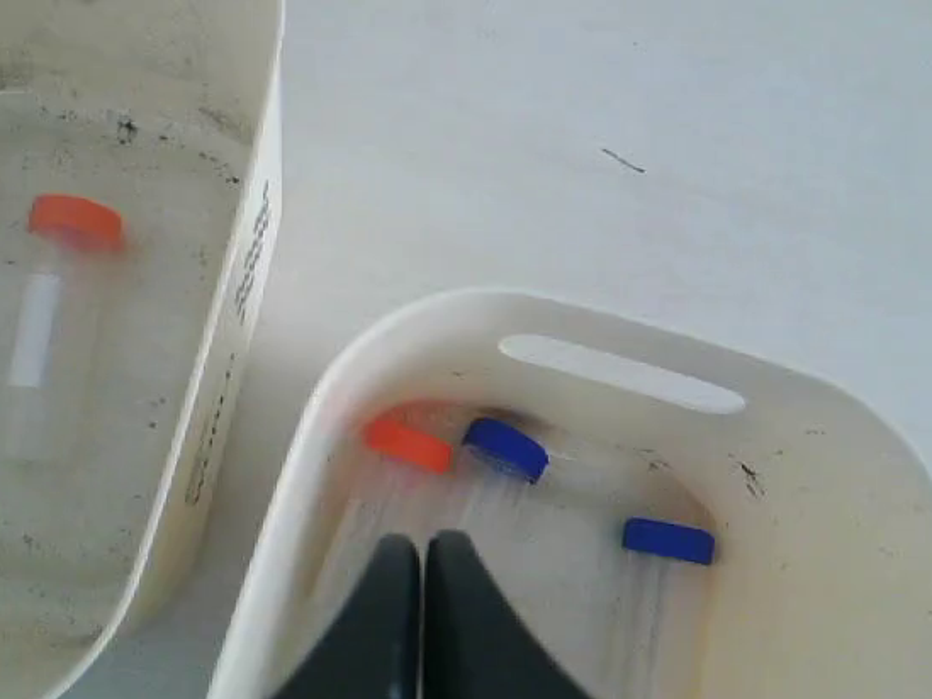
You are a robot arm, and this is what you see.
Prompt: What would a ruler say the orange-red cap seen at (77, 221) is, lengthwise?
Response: Estimated 4.0cm.

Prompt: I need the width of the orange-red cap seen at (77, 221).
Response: About 2.2cm across.

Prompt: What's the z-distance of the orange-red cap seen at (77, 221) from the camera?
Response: Approximately 36.1cm.

